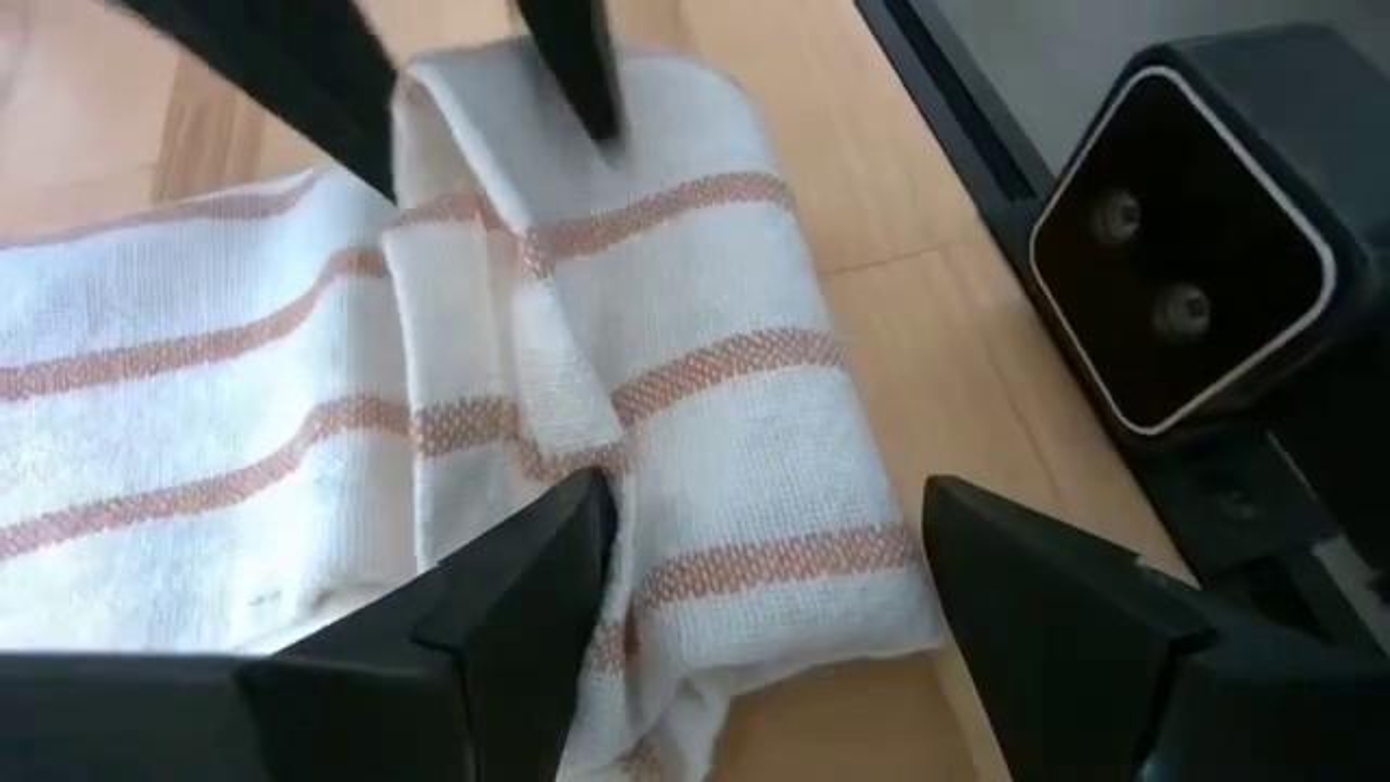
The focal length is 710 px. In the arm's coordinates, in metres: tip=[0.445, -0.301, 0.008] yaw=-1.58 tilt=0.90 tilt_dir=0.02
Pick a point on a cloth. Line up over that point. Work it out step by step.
Cloth: pixel (320, 368)
Where the gripper would land: (765, 520)
Offset right in the picture ~ -0.082 m
Offset up in the picture ~ 0.032 m
Picture right, in the arm's axes = (cos(yaw), sin(yaw)) = (cos(-1.58), sin(-1.58)) = (-0.009, -1.000)
Picture up, in the arm's axes = (-sin(yaw), cos(yaw)) = (1.000, -0.009)
Move = offset right * picture right + offset up * picture up = -0.082 * (-0.009, -1.000) + 0.032 * (1.000, -0.009) = (0.033, 0.082) m
Goal = tip + move = (0.445, -0.301) + (0.033, 0.082) = (0.478, -0.219) m
Length of the move = sqrt(0.033**2 + 0.082**2) = 0.088 m
Already lined up (within 0.02 m)? 0.088 >= 0.02, so no
